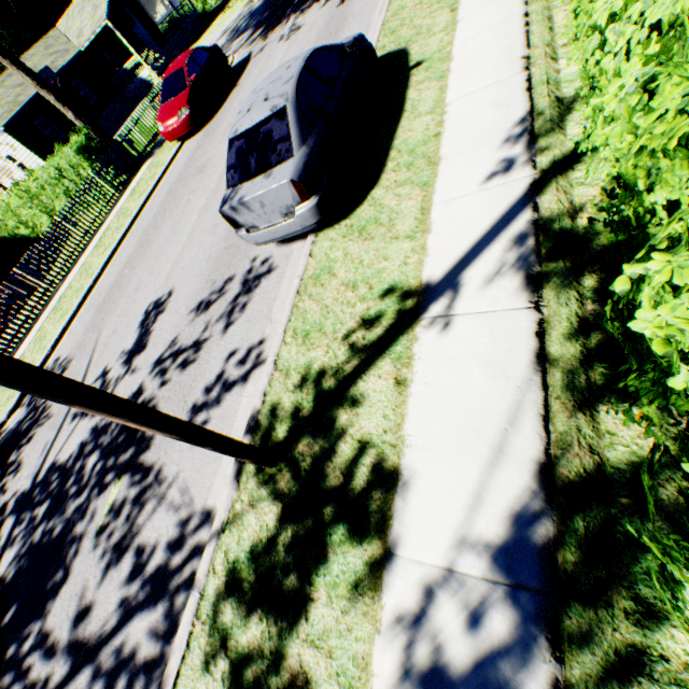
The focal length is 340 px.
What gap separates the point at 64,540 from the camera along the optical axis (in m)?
5.26

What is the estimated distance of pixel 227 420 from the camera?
4.71m

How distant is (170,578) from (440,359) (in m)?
3.91

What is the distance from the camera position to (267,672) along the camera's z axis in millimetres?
2832

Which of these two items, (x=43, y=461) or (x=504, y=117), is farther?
(x=43, y=461)

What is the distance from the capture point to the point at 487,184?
4188 millimetres

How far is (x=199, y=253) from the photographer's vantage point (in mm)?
7812

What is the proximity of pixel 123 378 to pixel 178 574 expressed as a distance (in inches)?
169

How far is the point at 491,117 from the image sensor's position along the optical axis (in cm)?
474

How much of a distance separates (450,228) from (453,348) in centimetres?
164

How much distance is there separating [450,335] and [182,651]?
4.01m

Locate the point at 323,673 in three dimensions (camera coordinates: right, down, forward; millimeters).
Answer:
(-160, 2510, 2629)

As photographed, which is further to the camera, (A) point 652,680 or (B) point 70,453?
(B) point 70,453

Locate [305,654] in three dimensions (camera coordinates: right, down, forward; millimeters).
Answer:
(-314, 2476, 2756)

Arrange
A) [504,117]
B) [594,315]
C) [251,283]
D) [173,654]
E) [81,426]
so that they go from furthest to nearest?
[81,426] → [251,283] → [504,117] → [173,654] → [594,315]

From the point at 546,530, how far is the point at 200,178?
1176 centimetres

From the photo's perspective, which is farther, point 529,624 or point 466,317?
point 466,317

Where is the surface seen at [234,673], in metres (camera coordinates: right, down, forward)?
(-0.95, 2.83, 2.96)

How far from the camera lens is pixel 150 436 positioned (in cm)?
543

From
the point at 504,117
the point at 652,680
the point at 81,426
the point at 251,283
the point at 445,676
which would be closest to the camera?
the point at 652,680

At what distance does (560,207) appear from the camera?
3535mm

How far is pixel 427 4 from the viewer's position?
768cm

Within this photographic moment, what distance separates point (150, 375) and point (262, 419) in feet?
11.0
